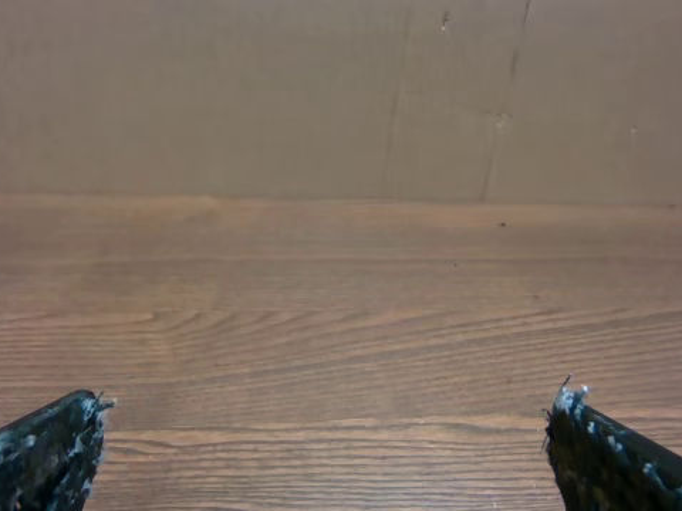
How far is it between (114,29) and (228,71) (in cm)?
12.8

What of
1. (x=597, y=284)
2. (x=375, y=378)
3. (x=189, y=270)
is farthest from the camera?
(x=597, y=284)

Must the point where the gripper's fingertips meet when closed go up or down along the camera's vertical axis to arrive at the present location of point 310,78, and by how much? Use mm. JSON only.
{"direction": "up", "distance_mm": 247}

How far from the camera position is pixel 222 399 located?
0.31 meters

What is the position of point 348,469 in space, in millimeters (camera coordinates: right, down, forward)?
(4, 128, 276)

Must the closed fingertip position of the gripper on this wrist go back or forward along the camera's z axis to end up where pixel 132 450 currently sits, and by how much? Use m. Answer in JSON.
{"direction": "forward", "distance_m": 0.179}

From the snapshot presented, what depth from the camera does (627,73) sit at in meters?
0.60

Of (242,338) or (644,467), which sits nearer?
(644,467)

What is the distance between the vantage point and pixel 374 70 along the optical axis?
560 millimetres

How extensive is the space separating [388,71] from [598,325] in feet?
1.20

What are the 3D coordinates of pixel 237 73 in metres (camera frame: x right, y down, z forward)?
(-0.122, -0.215, 0.541)

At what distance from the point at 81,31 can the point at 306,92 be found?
25.5cm

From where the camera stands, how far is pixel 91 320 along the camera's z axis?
1.227 feet

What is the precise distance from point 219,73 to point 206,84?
2.0 centimetres

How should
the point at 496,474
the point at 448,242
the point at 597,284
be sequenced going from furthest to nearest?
1. the point at 448,242
2. the point at 597,284
3. the point at 496,474

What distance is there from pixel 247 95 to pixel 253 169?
3.66 inches

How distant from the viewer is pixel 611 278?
19.63 inches

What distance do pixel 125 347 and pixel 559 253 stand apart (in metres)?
0.47

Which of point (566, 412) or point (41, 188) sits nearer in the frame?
point (566, 412)

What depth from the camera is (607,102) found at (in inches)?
24.38

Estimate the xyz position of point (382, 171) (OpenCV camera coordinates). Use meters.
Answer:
(0.056, -0.114, 0.626)

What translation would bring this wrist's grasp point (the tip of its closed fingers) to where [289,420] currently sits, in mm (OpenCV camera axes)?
(-31, 75, 207)

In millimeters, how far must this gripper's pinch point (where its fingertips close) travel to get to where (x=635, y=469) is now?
54

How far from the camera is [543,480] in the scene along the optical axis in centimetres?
28.0

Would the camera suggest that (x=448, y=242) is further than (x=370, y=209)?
No

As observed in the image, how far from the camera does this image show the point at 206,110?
556 millimetres

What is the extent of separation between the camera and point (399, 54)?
55.6 cm
